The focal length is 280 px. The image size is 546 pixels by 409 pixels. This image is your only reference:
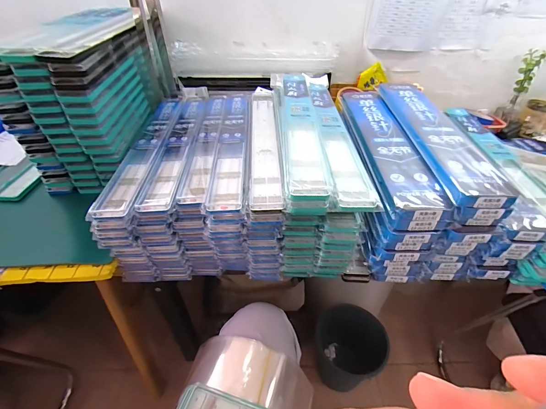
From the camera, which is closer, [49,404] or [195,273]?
[195,273]

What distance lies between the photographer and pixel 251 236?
46.7cm

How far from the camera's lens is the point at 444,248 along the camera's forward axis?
47.3 centimetres

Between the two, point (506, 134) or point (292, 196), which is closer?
point (292, 196)

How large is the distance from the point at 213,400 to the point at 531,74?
1192mm

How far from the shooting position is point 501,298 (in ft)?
2.796

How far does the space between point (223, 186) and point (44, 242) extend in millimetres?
738

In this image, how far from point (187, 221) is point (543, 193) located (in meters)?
0.652

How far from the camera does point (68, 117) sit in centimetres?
54.1

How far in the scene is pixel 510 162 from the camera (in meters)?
0.583

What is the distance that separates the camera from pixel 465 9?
31.58 inches

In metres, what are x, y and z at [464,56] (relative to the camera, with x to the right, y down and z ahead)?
(0.583, -0.451, 0.861)

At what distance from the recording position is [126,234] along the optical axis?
46.4 centimetres

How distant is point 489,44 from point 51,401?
6.059ft

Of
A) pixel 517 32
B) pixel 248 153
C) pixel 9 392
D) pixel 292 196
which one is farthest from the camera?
pixel 9 392

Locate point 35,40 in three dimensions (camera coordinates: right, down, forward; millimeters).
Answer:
(-473, -329, 564)

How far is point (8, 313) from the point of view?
952 mm

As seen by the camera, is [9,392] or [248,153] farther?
[9,392]

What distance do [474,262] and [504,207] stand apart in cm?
14.1

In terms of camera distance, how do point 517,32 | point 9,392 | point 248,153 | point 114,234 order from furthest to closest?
point 9,392, point 517,32, point 248,153, point 114,234

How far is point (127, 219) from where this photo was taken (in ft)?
1.492

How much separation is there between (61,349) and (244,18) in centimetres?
160.1

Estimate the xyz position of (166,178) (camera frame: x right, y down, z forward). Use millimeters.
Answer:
(-190, -46, 505)
